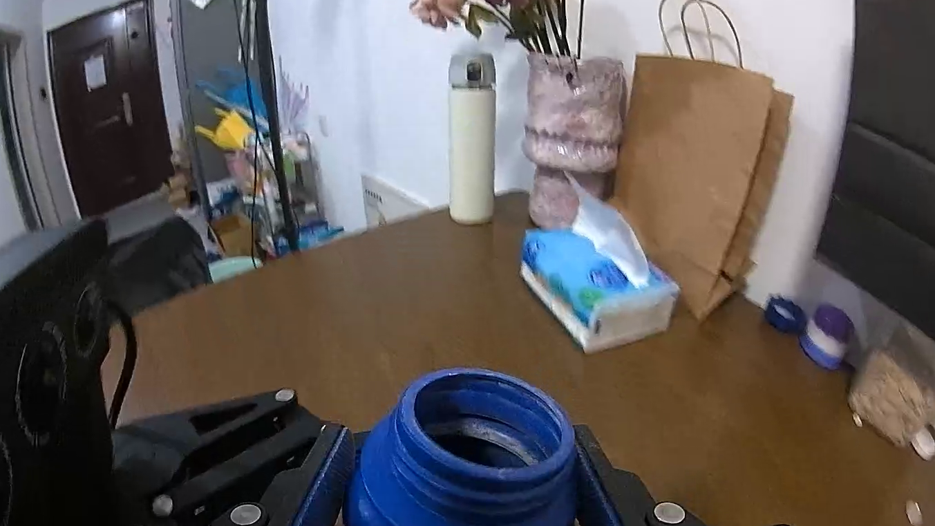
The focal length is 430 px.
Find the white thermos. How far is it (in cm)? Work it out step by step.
Pixel: (472, 146)
Edges: (448, 138), (495, 138)
Span in pixels = 495 - 448 = 47 px
True span ≈ 6.0 cm
Depth = focal length * true span / span in pixels = 430 * 6.0 / 47 = 54.9 cm
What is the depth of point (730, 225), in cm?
34.9
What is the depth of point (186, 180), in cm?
294.2
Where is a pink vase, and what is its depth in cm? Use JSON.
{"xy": [574, 126], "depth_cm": 45.5}
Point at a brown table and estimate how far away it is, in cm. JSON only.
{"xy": [464, 300], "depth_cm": 42.6}
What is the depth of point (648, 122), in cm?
42.5
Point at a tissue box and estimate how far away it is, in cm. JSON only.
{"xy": [602, 293], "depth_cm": 33.8}
